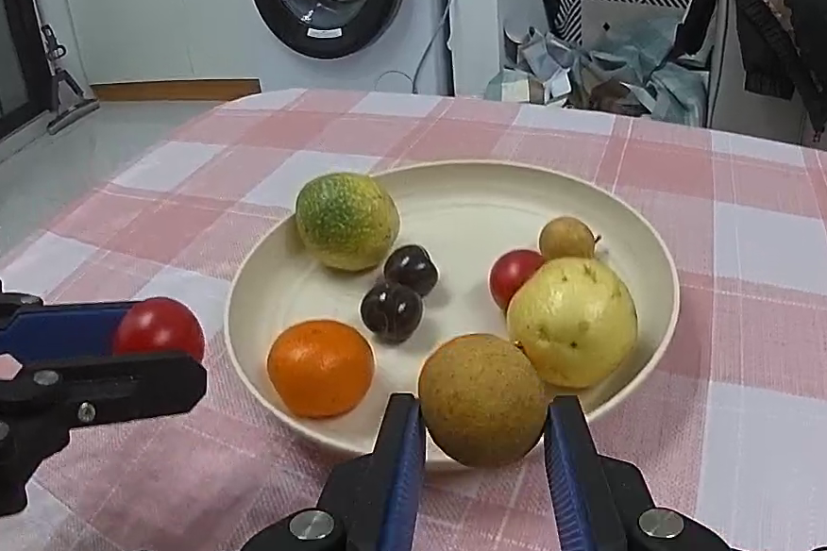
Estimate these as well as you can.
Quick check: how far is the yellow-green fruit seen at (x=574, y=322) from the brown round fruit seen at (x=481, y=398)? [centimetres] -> About 8.9 centimetres
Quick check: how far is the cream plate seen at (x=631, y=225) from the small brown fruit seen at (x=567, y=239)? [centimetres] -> About 3.3 centimetres
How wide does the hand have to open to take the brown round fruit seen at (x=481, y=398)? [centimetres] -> About 2.7 centimetres
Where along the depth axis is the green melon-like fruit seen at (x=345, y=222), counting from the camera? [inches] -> About 10.0 inches
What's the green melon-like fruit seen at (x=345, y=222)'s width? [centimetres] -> About 5.1 centimetres
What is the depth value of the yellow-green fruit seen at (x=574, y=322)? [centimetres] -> About 18.6 centimetres
